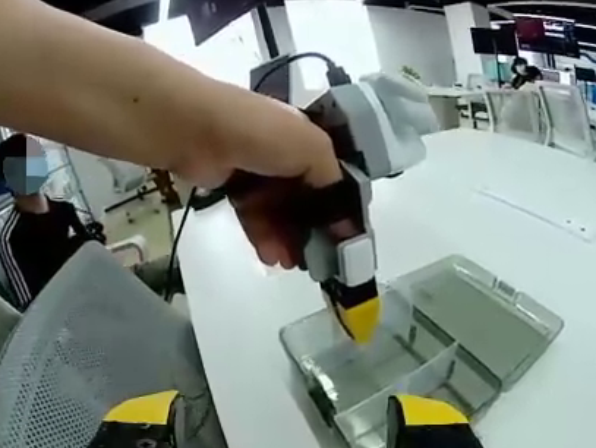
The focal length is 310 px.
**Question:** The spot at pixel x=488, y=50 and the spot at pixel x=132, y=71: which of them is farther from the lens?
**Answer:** The spot at pixel x=488, y=50.

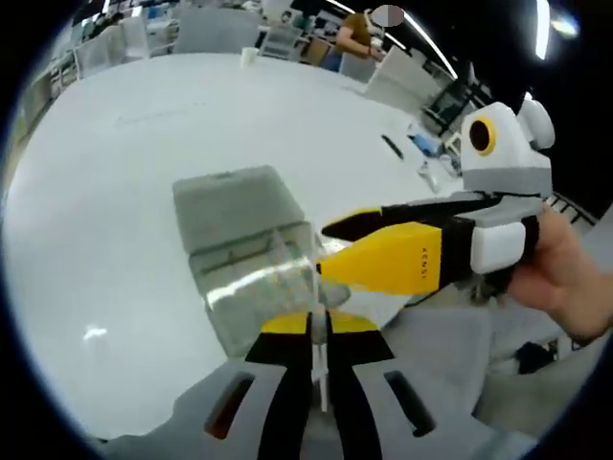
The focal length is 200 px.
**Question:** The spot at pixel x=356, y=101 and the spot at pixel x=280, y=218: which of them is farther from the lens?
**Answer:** The spot at pixel x=356, y=101.

